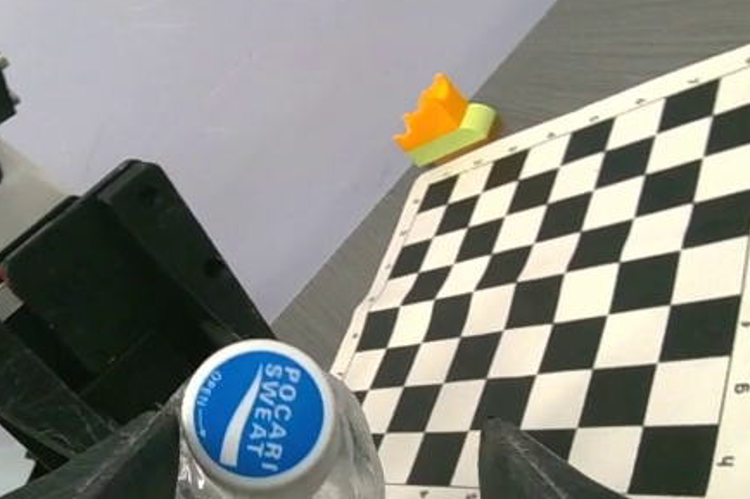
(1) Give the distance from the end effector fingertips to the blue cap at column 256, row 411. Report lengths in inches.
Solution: 0.7 in.
